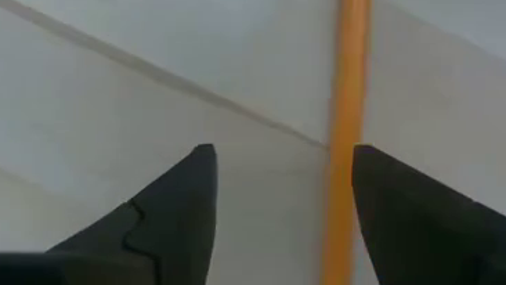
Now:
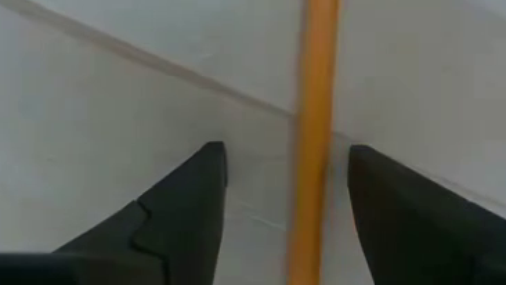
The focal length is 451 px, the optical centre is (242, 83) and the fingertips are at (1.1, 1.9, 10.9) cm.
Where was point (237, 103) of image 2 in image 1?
[272, 132]
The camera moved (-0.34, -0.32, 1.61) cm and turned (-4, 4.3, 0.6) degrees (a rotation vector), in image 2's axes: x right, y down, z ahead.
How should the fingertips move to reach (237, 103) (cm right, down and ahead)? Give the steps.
In image 1: (272, 132)
Lens distortion: too large to triangulate
Estimated depth ≈ 9.2 cm
Right of the camera = (x − centre x) × depth ÷ focal length = (237 − 242) × 9.2 ÷ 451 = -0.1 cm
Down from the camera = (y − centre y) × depth ÷ focal length = (103 − 83) × 9.2 ÷ 451 = 0.4 cm
Offset = (right, down, depth) − fingertips = (-0.1, 0.4, 9.2) − (1.1, 1.9, 10.9) = (-1.2, -1.5, -1.7) cm
If I closed now, would that point be between the fingertips? no
